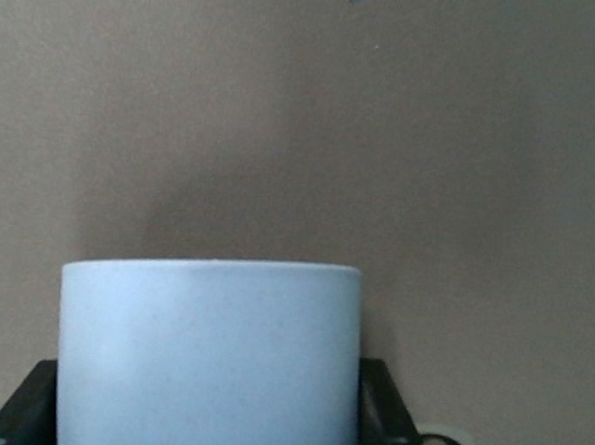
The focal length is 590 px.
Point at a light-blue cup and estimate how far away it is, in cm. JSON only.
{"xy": [209, 383], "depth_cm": 11.1}
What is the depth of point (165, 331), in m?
0.113
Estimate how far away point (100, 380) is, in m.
0.117
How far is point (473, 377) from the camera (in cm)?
19.8
